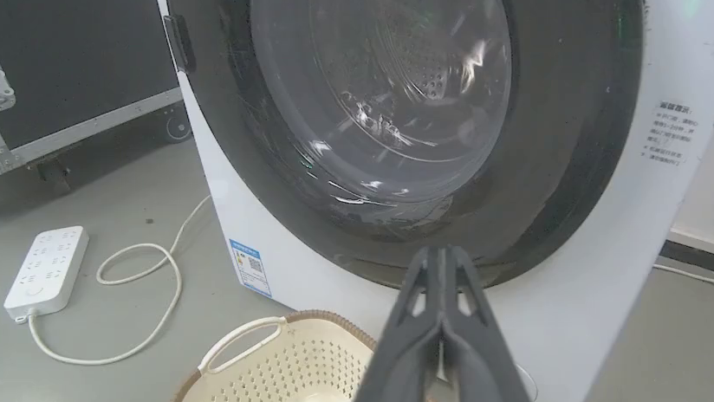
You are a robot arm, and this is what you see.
Looking at this photo, what's the depth of pixel [280, 73]? Reply in plain English. Pixel [280, 73] has a depth from the camera of 21.0 inches.
camera to the door at [398, 92] distance pls
Reply in plain English. Measured from the camera, the door at [398, 92] is 18.3 inches away.
Depth reading at pixel [339, 159]? Reply in plain English. Pixel [339, 159] lies at roughly 21.4 inches from the camera.
